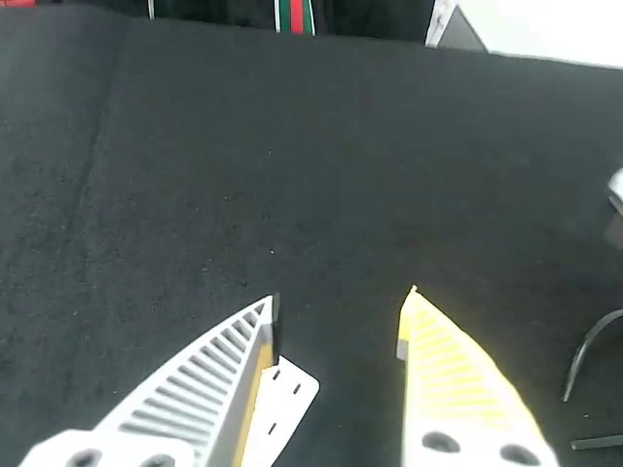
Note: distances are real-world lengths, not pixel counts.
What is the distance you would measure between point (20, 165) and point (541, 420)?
1.172ft

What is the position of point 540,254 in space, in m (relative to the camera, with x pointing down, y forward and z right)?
(0.020, 0.327, 0.176)

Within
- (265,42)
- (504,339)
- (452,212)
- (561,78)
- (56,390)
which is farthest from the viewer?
(561,78)

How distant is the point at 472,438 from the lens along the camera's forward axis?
0.244 ft

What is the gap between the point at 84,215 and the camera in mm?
280

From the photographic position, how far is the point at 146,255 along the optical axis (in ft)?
0.886

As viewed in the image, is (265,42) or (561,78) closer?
(265,42)

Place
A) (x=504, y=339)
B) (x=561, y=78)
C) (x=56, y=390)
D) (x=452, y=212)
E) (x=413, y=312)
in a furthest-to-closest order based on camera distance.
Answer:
(x=561, y=78)
(x=452, y=212)
(x=504, y=339)
(x=56, y=390)
(x=413, y=312)

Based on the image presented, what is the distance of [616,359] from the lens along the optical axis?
28.4 cm

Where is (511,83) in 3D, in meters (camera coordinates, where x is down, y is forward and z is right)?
(-0.149, 0.459, 0.217)

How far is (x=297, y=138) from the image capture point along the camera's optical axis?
0.355m

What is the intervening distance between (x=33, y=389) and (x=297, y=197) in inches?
7.55

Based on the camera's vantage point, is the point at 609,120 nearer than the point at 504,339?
No

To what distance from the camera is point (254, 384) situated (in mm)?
105

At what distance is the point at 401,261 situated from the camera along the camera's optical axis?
30.1 cm

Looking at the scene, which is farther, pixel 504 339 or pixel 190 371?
pixel 504 339

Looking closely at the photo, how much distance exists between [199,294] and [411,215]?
0.537ft

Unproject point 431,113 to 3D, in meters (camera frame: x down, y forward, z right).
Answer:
(-0.104, 0.406, 0.119)

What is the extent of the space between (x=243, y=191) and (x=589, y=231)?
0.272 meters

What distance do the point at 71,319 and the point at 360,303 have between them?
0.541 feet

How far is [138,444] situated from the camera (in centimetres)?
7.2

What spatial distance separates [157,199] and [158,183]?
15mm

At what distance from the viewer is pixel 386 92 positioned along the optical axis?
1.352 feet
